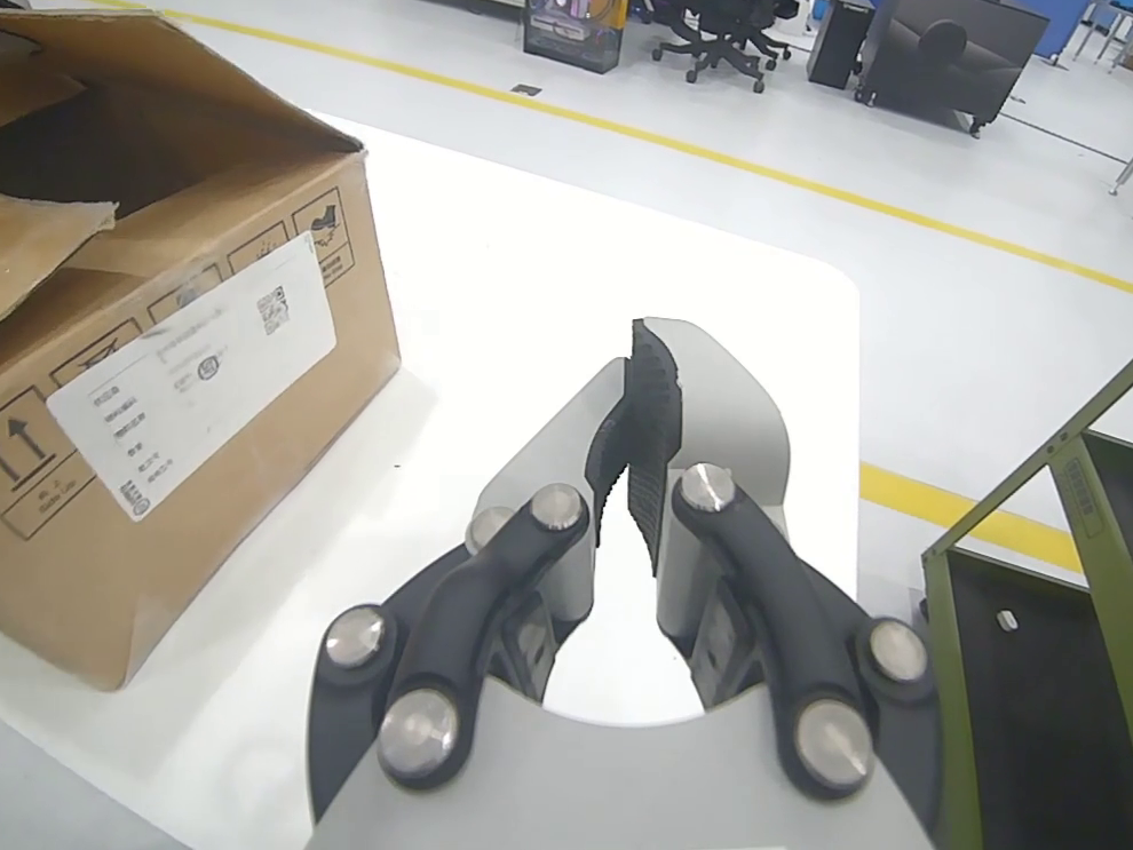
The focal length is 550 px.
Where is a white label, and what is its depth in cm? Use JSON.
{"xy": [190, 362], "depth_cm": 23.1}
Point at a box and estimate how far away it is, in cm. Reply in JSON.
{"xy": [156, 327], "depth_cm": 21.2}
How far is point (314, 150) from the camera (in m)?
0.287
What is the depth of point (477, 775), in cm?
5.5
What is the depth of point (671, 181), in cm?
212.1
